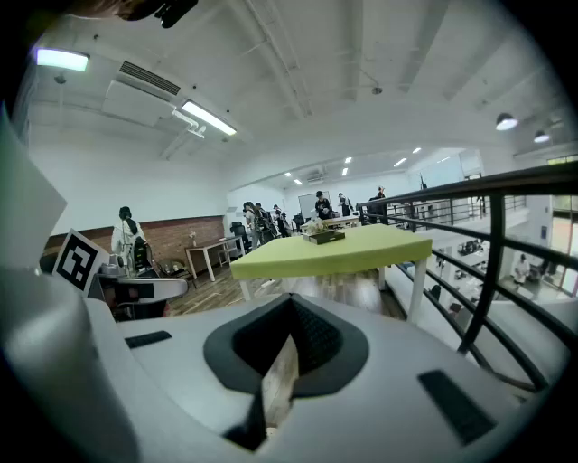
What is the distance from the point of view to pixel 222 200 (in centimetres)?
371.0

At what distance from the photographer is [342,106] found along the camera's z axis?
244.8 cm

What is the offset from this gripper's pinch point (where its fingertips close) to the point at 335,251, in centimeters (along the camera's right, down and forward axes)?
(25.0, 6.6, 60.0)

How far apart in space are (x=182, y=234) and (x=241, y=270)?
280.0 centimetres

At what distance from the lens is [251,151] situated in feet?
11.07

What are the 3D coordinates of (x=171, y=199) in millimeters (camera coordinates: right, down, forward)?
(-2551, -647, 2347)

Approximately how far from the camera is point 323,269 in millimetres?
689

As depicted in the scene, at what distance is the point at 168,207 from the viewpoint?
2.29m

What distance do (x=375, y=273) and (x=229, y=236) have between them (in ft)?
12.26

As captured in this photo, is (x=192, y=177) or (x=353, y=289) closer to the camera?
(x=353, y=289)

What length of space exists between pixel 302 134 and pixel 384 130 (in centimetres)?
191.8

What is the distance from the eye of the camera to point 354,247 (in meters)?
0.71

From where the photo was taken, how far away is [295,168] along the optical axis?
10.341 ft

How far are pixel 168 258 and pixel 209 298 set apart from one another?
144.4cm

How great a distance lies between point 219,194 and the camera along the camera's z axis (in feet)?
11.81

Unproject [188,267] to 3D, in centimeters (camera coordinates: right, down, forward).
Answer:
(-234.2, 86.6, 265.9)

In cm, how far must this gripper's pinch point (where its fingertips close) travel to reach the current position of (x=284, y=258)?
68.3

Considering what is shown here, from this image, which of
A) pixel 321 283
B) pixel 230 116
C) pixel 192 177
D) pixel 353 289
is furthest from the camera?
pixel 192 177

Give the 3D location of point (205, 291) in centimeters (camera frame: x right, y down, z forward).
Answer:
(-148.3, 108.7, 204.8)

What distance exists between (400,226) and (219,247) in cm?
528.1

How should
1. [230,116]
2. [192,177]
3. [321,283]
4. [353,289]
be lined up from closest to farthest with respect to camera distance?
[353,289] < [321,283] < [230,116] < [192,177]

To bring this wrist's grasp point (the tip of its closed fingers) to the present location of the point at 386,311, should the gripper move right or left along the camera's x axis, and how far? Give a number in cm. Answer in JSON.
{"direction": "right", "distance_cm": 87.2}

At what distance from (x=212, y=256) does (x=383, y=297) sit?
3.67 meters

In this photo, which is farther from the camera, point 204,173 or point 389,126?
point 204,173

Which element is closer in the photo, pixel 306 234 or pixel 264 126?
pixel 306 234

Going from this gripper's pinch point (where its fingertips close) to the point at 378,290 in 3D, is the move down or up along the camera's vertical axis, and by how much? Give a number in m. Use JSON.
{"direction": "down", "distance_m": 0.634}

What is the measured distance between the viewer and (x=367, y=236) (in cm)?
87.7
